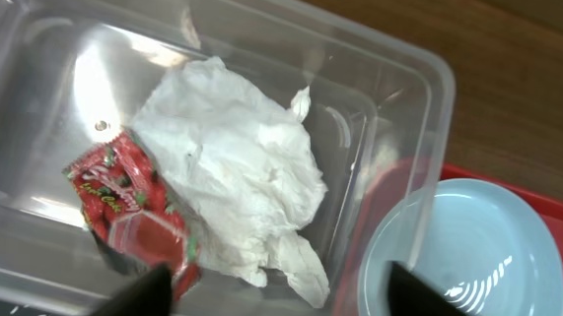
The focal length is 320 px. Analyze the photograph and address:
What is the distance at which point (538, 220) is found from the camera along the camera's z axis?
266 mm

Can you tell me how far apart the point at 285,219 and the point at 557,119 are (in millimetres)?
291

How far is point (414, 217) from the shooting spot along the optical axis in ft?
0.57

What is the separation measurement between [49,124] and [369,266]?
273 mm

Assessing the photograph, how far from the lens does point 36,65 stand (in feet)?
0.82

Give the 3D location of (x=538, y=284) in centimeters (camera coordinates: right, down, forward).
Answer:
(21.9, 10.7, 26.6)

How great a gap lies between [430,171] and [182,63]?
204 mm

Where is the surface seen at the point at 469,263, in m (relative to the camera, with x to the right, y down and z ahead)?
(0.161, 0.090, 0.268)

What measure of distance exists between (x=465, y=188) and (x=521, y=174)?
77mm

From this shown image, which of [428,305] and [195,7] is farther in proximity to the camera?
[195,7]

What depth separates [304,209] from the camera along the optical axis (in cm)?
22.2

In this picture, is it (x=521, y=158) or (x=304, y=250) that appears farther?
(x=521, y=158)

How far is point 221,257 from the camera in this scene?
0.23 meters

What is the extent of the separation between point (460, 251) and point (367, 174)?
104 mm

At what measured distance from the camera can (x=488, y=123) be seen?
0.976 ft

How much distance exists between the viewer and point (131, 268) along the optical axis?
0.24 metres

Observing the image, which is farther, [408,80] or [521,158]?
[521,158]

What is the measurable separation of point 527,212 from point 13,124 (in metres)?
0.42

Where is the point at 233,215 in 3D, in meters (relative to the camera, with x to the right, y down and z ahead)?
(-0.034, 0.041, 0.227)

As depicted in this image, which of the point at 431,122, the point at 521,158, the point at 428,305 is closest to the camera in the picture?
the point at 428,305

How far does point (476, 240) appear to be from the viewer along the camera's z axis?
0.27m

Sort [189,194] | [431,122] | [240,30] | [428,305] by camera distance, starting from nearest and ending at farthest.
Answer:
[428,305]
[431,122]
[240,30]
[189,194]

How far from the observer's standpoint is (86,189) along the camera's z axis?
22.1cm
